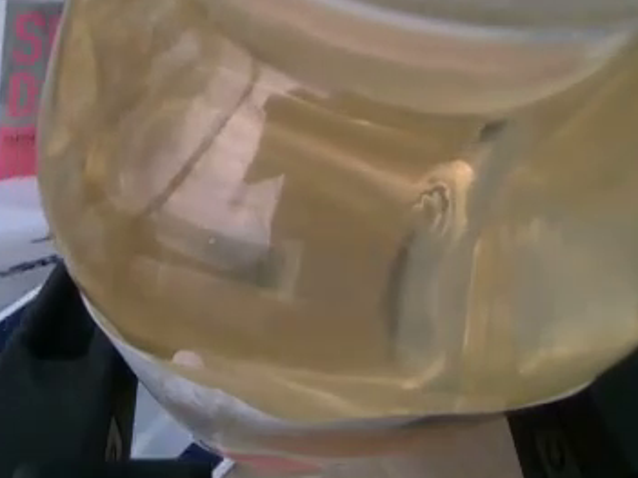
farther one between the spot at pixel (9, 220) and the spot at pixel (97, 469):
spot at pixel (9, 220)
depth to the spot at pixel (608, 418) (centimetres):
7
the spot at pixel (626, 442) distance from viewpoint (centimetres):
7
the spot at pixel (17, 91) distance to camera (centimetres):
18
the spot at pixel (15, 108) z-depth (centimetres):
19
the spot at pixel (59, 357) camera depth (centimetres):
8
